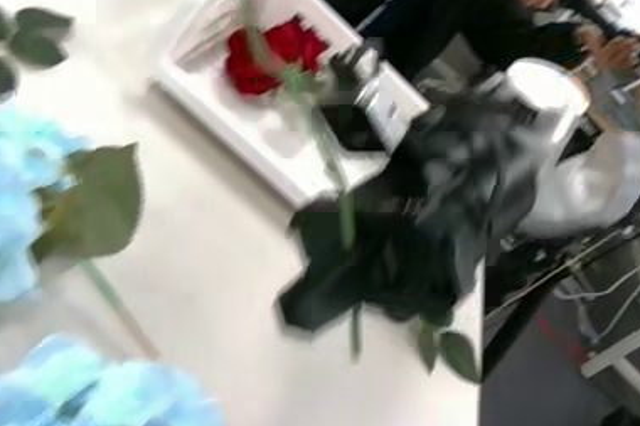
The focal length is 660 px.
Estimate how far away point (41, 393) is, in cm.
32.7
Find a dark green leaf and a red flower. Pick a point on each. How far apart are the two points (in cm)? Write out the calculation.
Dark green leaf: at (458, 354), depth ≈ 77.1 cm
Red flower: at (295, 42), depth ≈ 85.3 cm
Offset in the image plane ≈ 42.6 cm
Depth offset = 85.3 − 77.1 = 8.2 cm
Straight-line distance = √(offset in the image plane² + depth offset²) = √(42.6² + 8.2²) = 43.4 cm
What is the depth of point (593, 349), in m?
3.10
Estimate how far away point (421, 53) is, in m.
1.23
